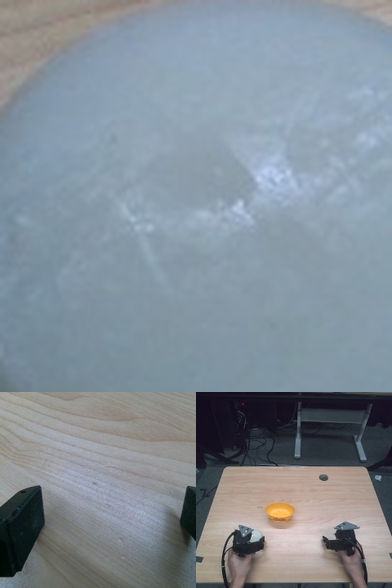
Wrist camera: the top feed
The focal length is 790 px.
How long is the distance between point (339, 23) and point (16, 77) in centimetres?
6.0

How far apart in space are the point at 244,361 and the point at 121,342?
1.1cm

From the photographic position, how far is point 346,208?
0.07 m

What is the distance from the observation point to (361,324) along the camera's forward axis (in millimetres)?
71

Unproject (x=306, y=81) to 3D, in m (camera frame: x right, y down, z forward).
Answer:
(0.011, -0.011, 0.079)

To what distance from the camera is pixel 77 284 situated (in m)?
0.07

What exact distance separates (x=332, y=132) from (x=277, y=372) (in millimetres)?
23

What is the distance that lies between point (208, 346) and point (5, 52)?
0.246 ft

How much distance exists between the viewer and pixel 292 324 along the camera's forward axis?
0.07 meters

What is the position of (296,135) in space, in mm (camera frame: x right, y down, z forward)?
(9, -6, 76)

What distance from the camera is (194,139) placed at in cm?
7.5

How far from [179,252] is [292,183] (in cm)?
1.2

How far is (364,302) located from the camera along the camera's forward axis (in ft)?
0.23

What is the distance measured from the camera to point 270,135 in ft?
0.25

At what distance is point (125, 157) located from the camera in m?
0.07

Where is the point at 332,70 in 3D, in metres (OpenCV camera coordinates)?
(0.014, -0.013, 0.080)

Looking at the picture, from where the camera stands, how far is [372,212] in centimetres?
7.4

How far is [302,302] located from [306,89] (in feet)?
0.07
